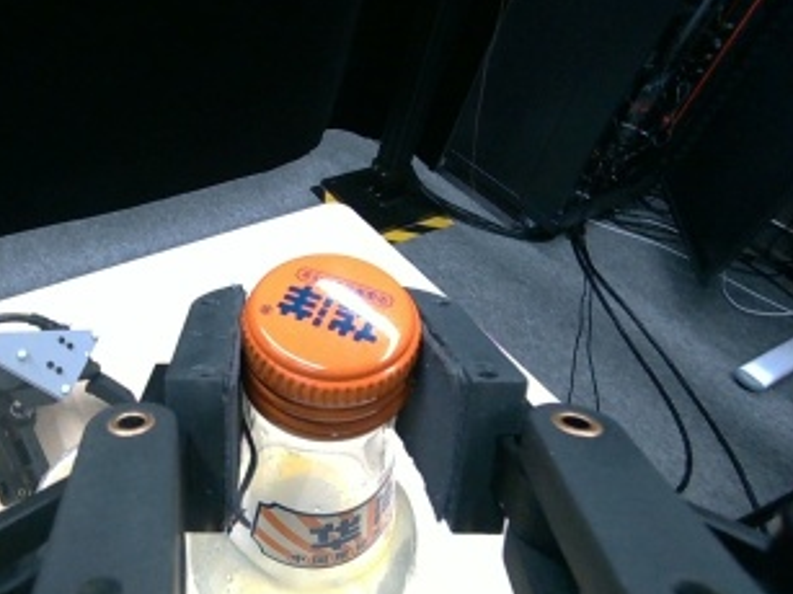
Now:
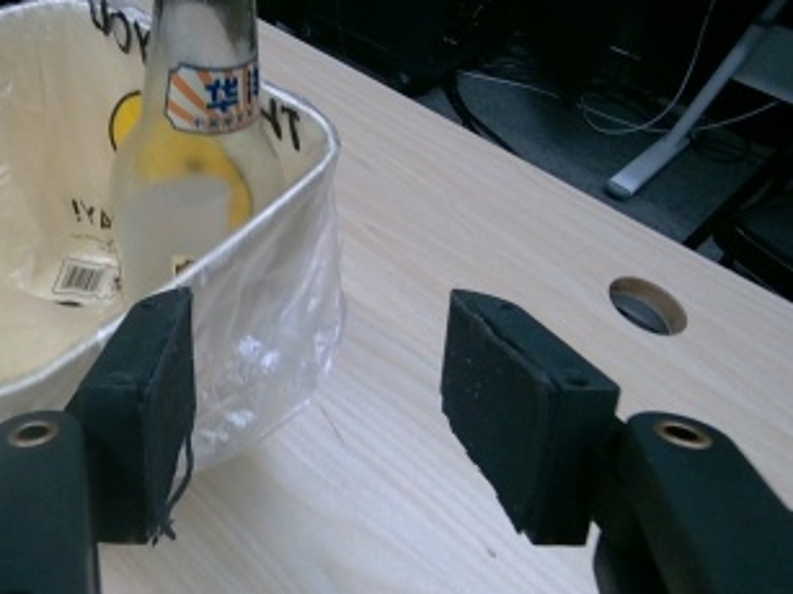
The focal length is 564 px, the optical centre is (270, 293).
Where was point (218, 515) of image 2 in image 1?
out of view
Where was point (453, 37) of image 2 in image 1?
[587, 190]
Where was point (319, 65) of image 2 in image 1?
hidden
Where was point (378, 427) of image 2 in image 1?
out of view
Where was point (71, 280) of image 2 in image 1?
hidden
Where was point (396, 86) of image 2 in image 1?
[520, 231]
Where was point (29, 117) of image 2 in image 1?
hidden
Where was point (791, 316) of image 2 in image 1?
out of view
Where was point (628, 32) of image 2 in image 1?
[788, 205]
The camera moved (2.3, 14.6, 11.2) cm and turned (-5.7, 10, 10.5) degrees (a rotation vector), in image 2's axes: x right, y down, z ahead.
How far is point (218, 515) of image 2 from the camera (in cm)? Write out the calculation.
Same point in image 1: out of view, so can't triangulate
Estimated depth ≈ 24.8 cm
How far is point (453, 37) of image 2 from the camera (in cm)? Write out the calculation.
Same point in image 1: (587, 190)
Lens distortion: small
Without the rotation = (587, 190) rotated by (5.7, -10, -10.5) degrees = (448, 96)
Parallax in y = 96 - 37 = 59 px
Pixels from centre = 96 - 293 = -197 px
Depth = (focal length * move down - pixels from centre * move ahead) / parallax = (564 * 14.6 - (-197) * 11.2) / 59 = (8234.4 - (-2206.4)) / 59 = 10440.8 / 59 = 177.0 cm
